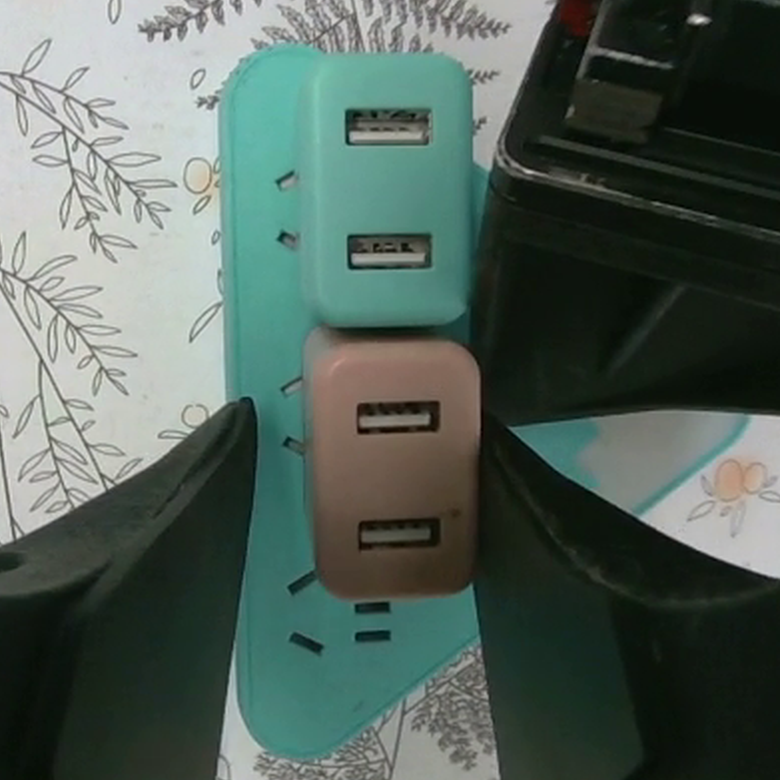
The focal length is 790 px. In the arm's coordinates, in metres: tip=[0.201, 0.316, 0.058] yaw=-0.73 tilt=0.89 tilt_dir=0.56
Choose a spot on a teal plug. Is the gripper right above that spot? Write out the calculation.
Teal plug: at (386, 168)
Where the gripper would land: (355, 424)
Error right in the picture ≈ -0.005 m (measured parallel to the ground, though from here the point appears right of the landing spot)
Error up in the picture ≈ 0.043 m
Picture right, in the arm's axes = (cos(yaw), sin(yaw)) = (cos(-0.73), sin(-0.73)) = (0.745, -0.667)
Picture up, in the arm's axes = (-sin(yaw), cos(yaw)) = (0.667, 0.745)
Move = error right × picture right + error up × picture up = -0.005 × (0.745, -0.667) + 0.043 × (0.667, 0.745) = (0.025, 0.035) m
New position = tip + move = (0.201, 0.316) + (0.025, 0.035) = (0.226, 0.351) m
Length of the move = √(0.025² + 0.035²) = 0.043 m
Lined up (within 0.02 m)? 0.043 ≥ 0.02, so no
